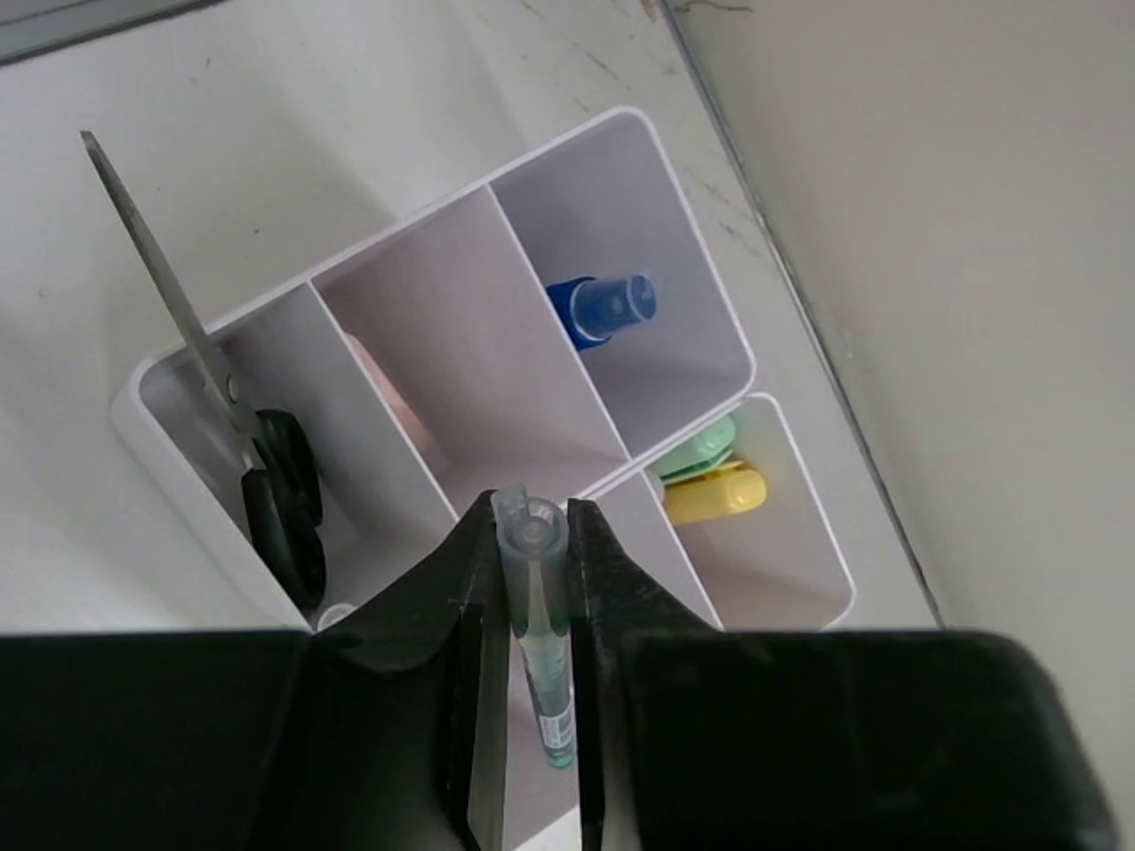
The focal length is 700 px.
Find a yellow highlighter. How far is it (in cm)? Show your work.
Pixel: (727, 491)
Edges: (708, 473), (722, 517)
Size in the image = sqrt((722 - 708)^2 + (517 - 473)^2) = 46 px
Actual size: about 1.6 cm
Distance = focal length * actual size / size in the image = 700 * 1.6 / 46 = 24.3 cm
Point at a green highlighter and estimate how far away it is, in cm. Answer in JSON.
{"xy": [703, 452], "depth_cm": 23.6}
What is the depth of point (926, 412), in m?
0.511
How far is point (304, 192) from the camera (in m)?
0.272
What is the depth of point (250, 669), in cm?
3.3
